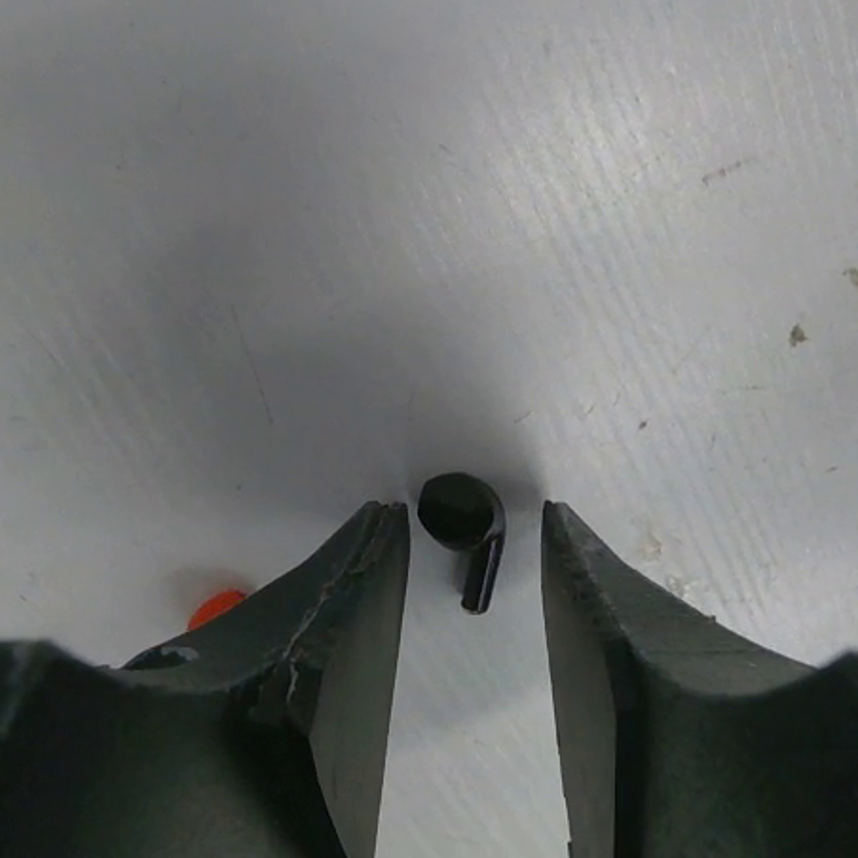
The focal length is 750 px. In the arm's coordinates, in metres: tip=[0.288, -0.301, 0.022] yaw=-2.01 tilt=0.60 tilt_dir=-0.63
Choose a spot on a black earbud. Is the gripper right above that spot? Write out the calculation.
Black earbud: pixel (462, 513)
Where the gripper would land: (468, 510)
Gap right in the image ≈ -0.001 m
Gap up in the image ≈ -0.002 m
Image right, in the arm's axes = (cos(yaw), sin(yaw)) = (cos(-2.01), sin(-2.01)) = (-0.425, -0.905)
Image up, in the arm's axes = (-sin(yaw), cos(yaw)) = (0.905, -0.425)
Move = gap right * image right + gap up * image up = -0.001 * (-0.425, -0.905) + (-0.002) * (0.905, -0.425) = (-0.001, 0.002) m
New position = tip + move = (0.288, -0.301) + (-0.001, 0.002) = (0.287, -0.299) m
Length of the move = sqrt((-0.001)^2 + 0.002^2) = 0.002 m
Lined up (within 0.02 m)? 0.002 < 0.02, so yes
